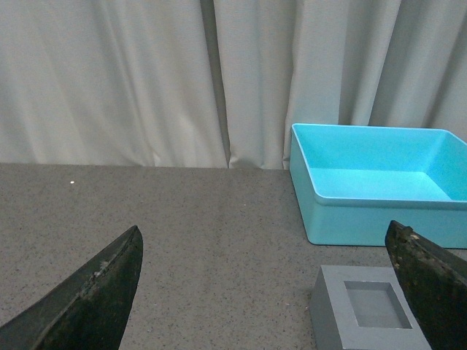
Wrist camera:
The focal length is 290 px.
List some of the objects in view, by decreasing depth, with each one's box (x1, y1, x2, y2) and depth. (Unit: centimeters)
1. light blue bin: [290, 124, 467, 249]; 60.0 cm
2. gray curtain: [0, 0, 467, 168]; 53.2 cm

